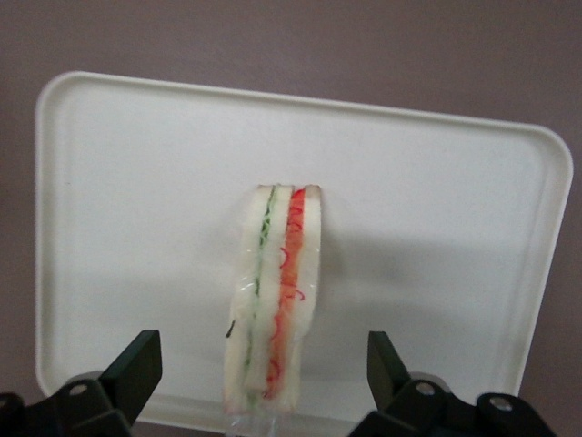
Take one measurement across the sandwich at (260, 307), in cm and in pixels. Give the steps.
Physical size ≈ 4.9 cm
Edges: (231, 303), (313, 315)
Apparent size = sqrt((313 - 231)^2 + (315 - 303)^2) = 83 px
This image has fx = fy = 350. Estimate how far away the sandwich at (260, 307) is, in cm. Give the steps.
Depth = focal length * physical size / apparent size = 350 * 4.9 / 83 = 20.7 cm
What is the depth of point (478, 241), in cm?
26.3
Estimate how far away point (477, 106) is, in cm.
24.9
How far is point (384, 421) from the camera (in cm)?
8.4
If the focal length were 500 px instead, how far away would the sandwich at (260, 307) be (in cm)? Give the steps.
Depth = focal length * physical size / apparent size = 500 * 4.9 / 83 = 29.5 cm
